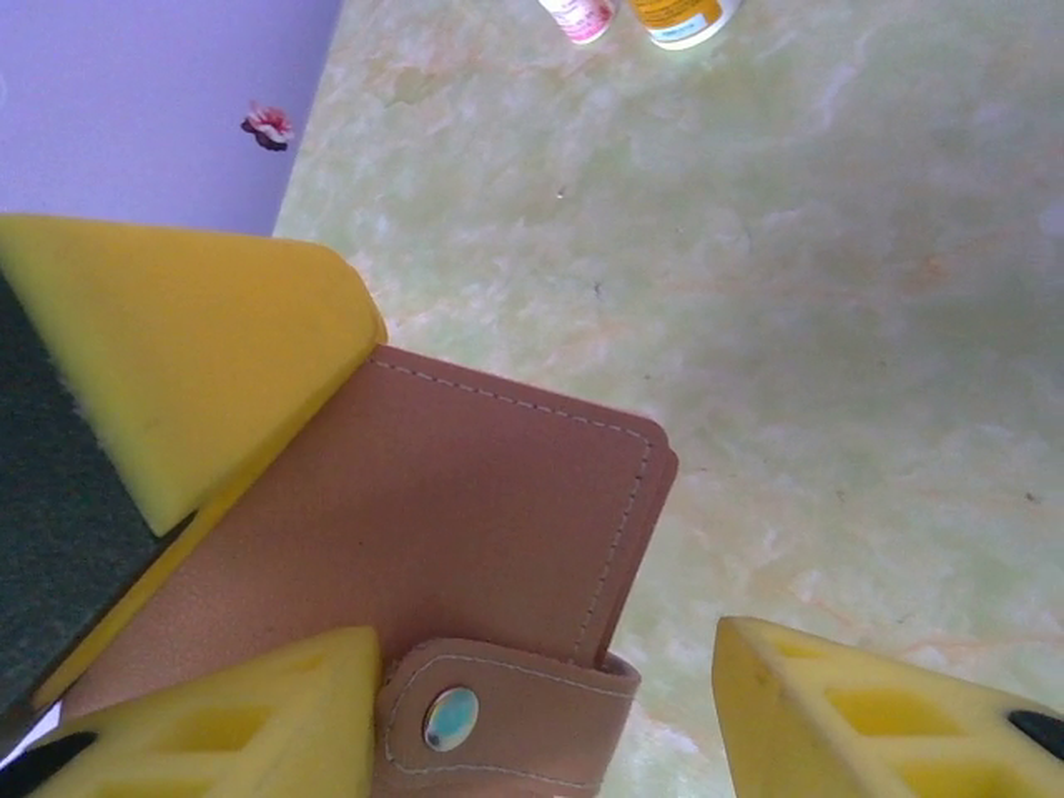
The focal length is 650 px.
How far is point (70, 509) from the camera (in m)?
0.064
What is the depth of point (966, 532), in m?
0.200
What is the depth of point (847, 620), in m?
0.214
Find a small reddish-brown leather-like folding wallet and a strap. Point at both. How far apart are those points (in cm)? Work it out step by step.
Small reddish-brown leather-like folding wallet: at (459, 511), depth ≈ 9.0 cm
Strap: at (552, 715), depth ≈ 9.0 cm
Gap in the image plane ≈ 3.2 cm
Depth gap = 9.0 − 9.0 = 0.0 cm
Straight-line distance = √(gap in the image plane² + depth gap²) = √(3.2² + 0.0²) = 3.2 cm
